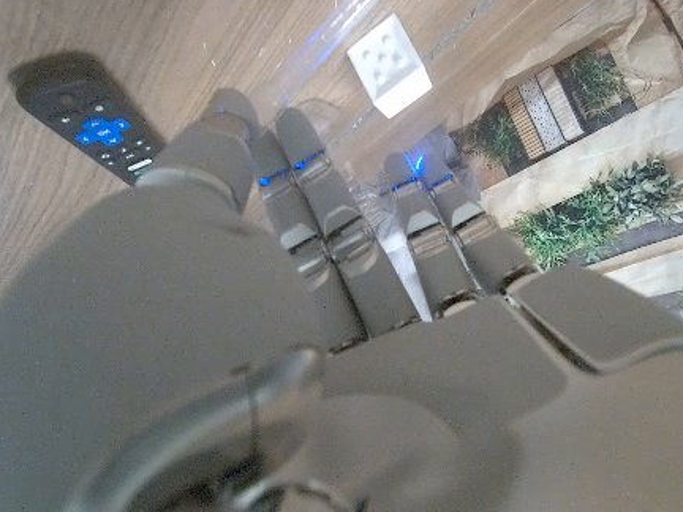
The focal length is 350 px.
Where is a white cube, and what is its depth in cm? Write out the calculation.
Position in the image: (389, 65)
Edge pixels: (362, 82), (416, 52)
Apparent size = √((416 - 362)² + (82 - 52)²) = 62 px
Actual size ≈ 5.2 cm
Distance from the camera = focal length · actual size / apparent size = 350 · 5.2 / 62 = 29.4 cm
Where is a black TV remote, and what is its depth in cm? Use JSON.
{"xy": [90, 122], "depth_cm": 20.8}
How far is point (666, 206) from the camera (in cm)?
54.1
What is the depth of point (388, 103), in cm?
33.1
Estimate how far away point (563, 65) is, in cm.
57.8
